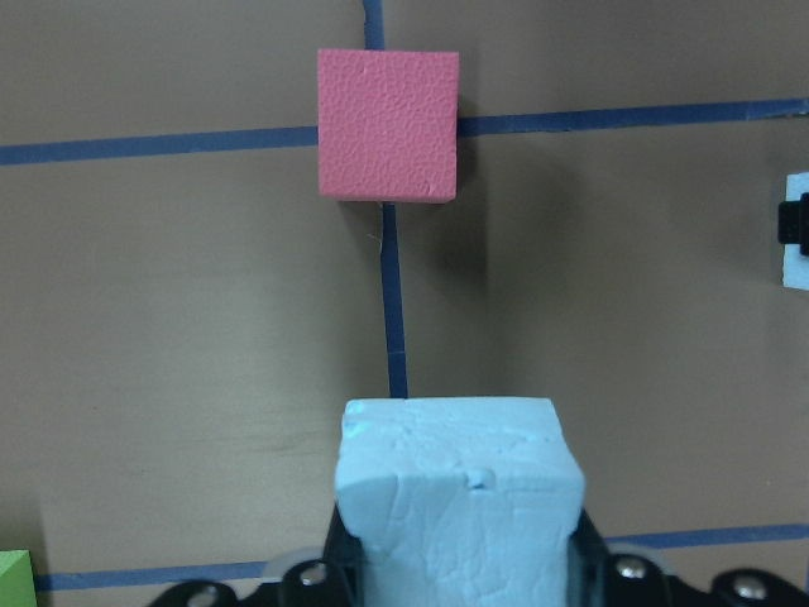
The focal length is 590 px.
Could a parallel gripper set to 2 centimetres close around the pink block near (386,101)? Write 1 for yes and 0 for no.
0
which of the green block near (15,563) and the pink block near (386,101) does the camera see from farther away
green block
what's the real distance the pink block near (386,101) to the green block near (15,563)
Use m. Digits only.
0.316
